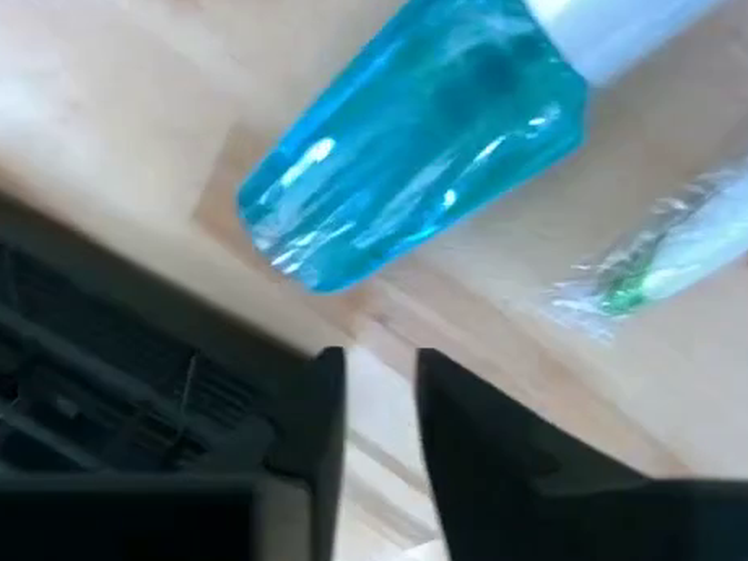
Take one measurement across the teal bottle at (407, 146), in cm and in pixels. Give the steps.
Real size: about 3.4 cm
Opposite edges: (349, 66), (460, 219)
Size in the image = sqrt((460 - 349)^2 + (219 - 66)^2) = 189 px
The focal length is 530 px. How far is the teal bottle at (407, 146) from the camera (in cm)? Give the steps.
Distance from the camera = focal length * real size / size in the image = 530 * 3.4 / 189 = 9.5 cm
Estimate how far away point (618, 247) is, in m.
0.106
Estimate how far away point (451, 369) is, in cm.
9.2
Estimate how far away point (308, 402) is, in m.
0.078
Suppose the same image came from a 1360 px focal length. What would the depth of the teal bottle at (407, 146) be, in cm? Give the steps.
Distance from the camera = focal length * real size / size in the image = 1360 * 3.4 / 189 = 24.5 cm
